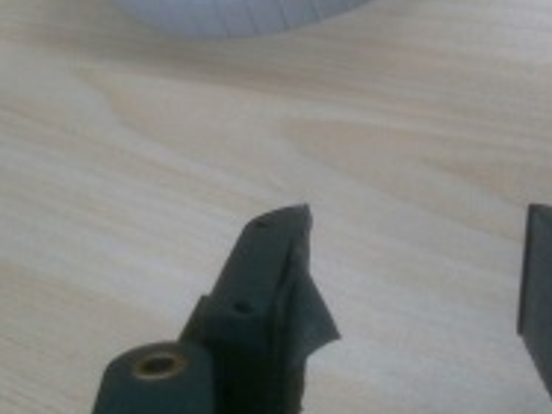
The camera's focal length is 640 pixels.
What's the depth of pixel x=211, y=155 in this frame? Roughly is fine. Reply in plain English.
The range from the camera to pixel x=211, y=155 is 19 cm.

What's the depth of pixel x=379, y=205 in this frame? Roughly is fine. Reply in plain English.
The range from the camera to pixel x=379, y=205 is 17 cm.

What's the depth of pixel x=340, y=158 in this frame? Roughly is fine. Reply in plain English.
The range from the camera to pixel x=340, y=158 is 18 cm.

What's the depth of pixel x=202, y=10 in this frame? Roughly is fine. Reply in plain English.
The range from the camera to pixel x=202, y=10 is 21 cm.

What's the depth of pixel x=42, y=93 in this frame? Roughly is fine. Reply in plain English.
The range from the camera to pixel x=42, y=93 is 23 cm.

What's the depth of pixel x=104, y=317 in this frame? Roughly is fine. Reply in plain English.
The range from the camera to pixel x=104, y=317 is 18 cm.

